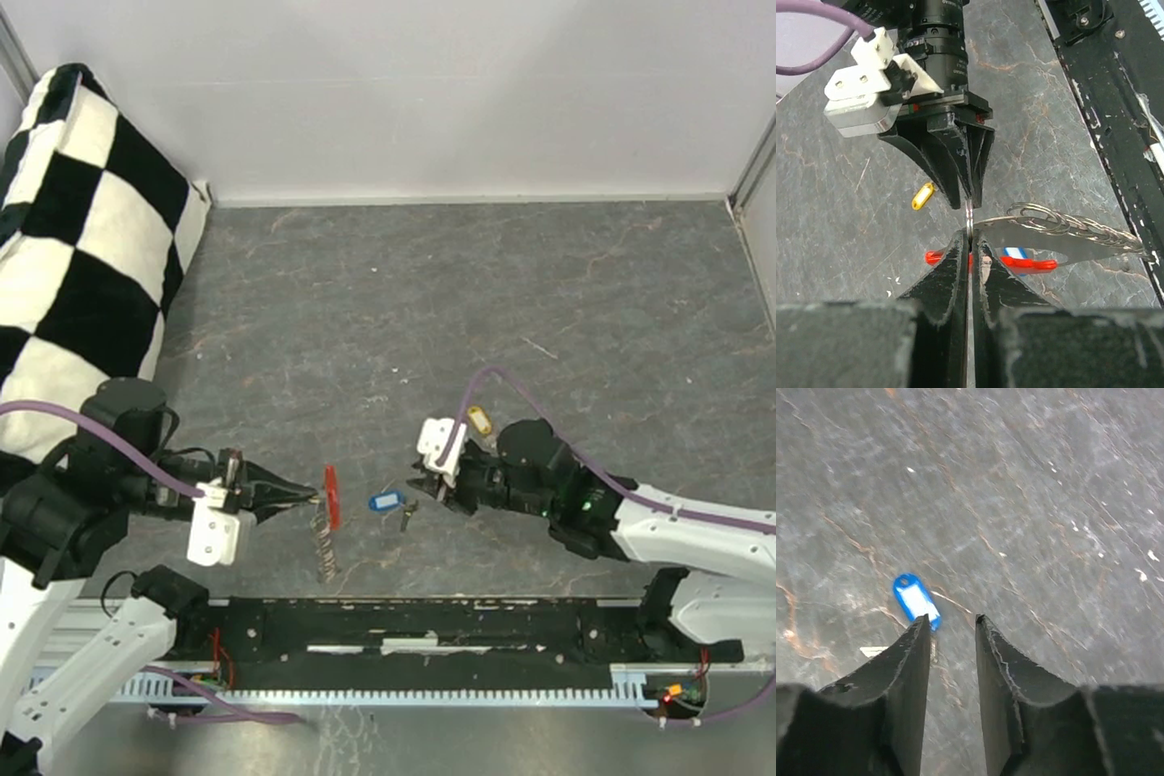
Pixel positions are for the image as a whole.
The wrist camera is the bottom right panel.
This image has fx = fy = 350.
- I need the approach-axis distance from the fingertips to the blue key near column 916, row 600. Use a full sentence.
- The forward offset of the blue key near column 916, row 600 from the gripper's fingertips along the approach axis is 2.8 in.
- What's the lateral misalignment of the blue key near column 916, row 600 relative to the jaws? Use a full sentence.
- The left/right displacement of the blue key near column 916, row 600 relative to the tool tip is 1.1 in left.
